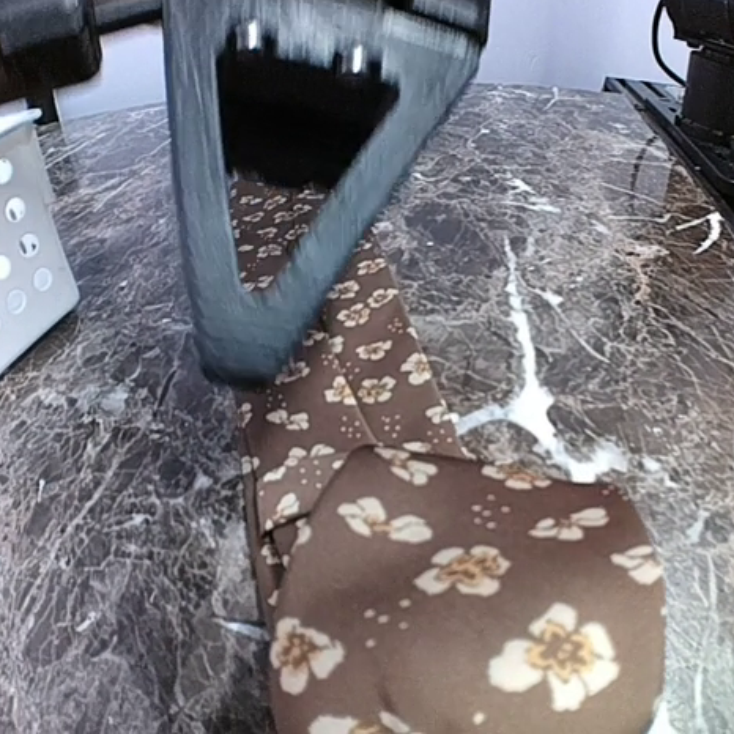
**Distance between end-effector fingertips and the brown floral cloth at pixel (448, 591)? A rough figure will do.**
Roughly 5 centimetres

